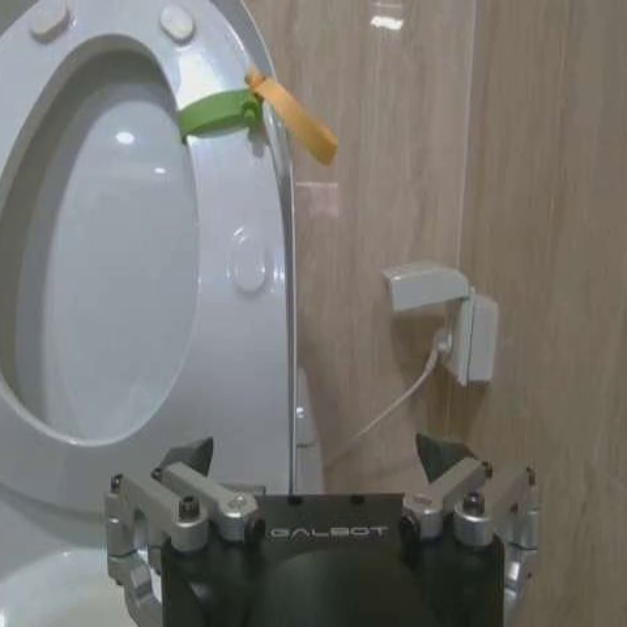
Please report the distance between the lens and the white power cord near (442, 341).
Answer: approx. 0.617 meters
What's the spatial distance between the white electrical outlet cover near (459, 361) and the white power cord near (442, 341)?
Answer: approx. 0.039 meters
